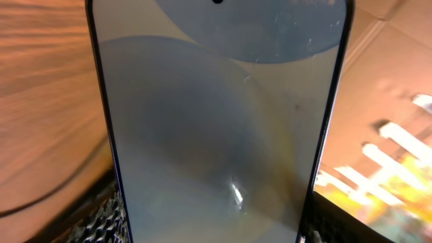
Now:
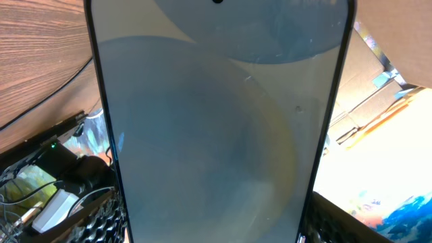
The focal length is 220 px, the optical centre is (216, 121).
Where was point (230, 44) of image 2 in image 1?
moved
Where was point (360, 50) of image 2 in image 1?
out of view
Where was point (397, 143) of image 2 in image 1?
out of view
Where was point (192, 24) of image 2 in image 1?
moved
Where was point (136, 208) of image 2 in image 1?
moved
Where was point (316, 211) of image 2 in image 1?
on the gripper
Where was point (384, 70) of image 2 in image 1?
out of view
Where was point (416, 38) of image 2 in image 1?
out of view
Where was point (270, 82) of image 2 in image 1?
moved
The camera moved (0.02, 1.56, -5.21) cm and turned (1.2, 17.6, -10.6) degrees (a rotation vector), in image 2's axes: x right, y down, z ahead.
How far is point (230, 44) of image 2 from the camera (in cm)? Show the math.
Same point in image 1: it moved, so can't triangulate
Estimated depth ≈ 6.4 cm
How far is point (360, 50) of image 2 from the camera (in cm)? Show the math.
Same point in image 1: out of view, so can't triangulate
Estimated depth ≈ 85.2 cm
